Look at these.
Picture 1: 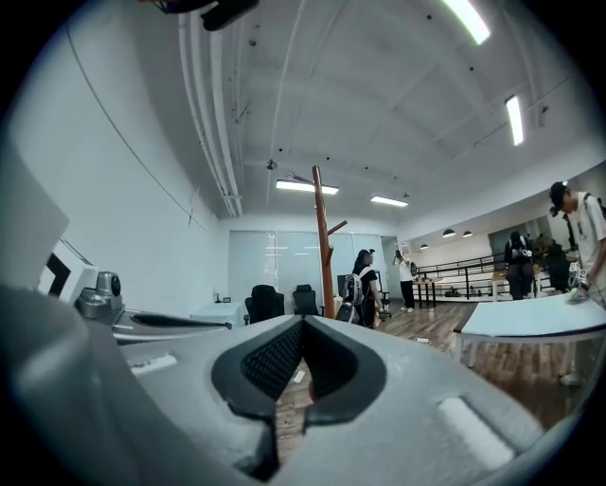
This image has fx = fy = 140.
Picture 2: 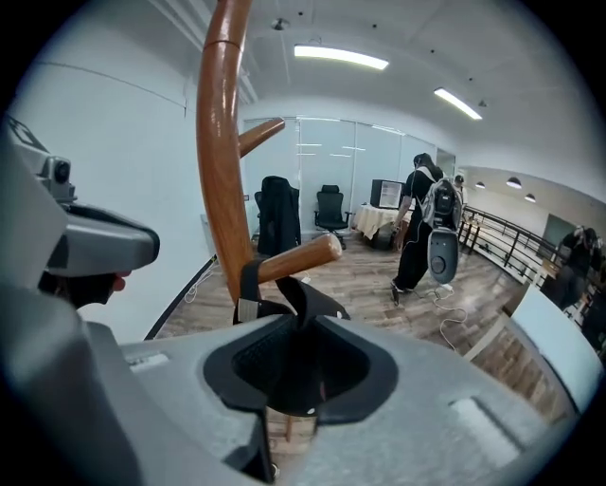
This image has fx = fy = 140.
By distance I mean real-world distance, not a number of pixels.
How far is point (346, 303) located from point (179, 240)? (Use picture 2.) Straight line: 2.07 m.
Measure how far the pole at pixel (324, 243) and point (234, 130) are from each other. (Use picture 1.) About 2.21 m, straight-line.
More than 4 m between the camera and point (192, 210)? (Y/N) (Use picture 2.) N
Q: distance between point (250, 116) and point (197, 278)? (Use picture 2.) Straight line: 2.99 m.
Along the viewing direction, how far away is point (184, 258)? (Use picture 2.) The depth is 1.47 m.
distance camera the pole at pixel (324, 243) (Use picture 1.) Estimated at 0.51 m.
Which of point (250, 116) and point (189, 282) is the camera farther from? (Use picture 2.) Point (250, 116).
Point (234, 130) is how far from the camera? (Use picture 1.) About 1.60 m from the camera.
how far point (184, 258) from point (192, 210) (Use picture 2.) About 0.63 m.
